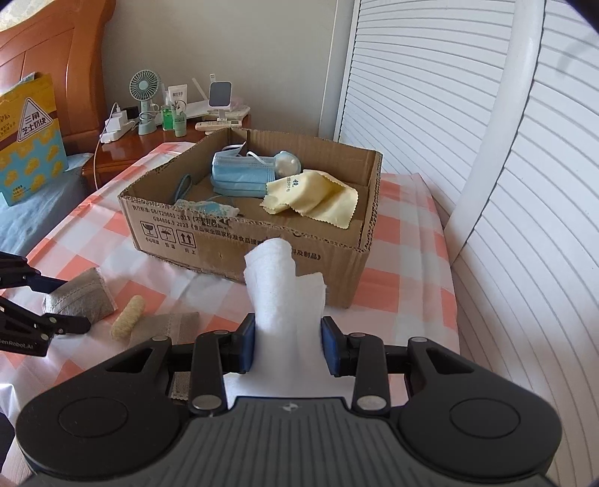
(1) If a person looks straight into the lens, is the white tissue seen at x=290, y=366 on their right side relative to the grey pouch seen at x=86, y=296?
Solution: no
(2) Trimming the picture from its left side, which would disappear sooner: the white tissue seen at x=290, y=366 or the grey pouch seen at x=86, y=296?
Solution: the grey pouch
